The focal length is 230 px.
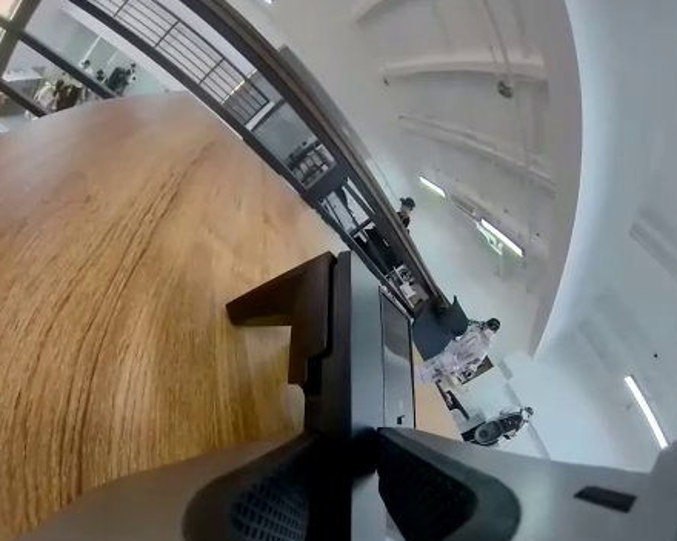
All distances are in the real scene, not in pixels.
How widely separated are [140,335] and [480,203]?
17.443ft

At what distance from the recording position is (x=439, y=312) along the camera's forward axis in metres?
1.316

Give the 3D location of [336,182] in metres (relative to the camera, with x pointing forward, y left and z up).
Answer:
(0.842, 0.010, 0.322)

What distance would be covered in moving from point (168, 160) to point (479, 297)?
17.074ft

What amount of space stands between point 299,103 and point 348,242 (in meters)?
0.579

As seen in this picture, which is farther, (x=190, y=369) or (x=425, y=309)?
(x=425, y=309)

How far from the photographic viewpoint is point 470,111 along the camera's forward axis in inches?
128.97

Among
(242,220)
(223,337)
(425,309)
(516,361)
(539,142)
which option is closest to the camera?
(223,337)

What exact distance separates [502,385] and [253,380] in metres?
4.827

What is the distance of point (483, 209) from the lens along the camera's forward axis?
4217 millimetres

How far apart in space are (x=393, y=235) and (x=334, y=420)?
103.4cm

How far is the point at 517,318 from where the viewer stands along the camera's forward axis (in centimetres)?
379.9

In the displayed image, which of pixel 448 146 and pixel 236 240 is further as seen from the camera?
pixel 448 146

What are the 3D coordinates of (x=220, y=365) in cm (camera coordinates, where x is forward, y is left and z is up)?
(12.4, 7.2, -5.5)

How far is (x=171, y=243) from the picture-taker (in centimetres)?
15.4

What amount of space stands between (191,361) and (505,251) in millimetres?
5150

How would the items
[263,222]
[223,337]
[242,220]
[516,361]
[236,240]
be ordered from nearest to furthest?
[223,337]
[236,240]
[242,220]
[263,222]
[516,361]

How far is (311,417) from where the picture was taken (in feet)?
0.287

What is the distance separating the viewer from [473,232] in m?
5.070

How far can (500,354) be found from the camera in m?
3.613

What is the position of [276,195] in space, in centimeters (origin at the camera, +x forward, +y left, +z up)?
(48.6, 13.0, 15.9)

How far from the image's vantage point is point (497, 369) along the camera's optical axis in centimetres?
350.7

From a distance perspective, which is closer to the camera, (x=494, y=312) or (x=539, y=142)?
(x=539, y=142)
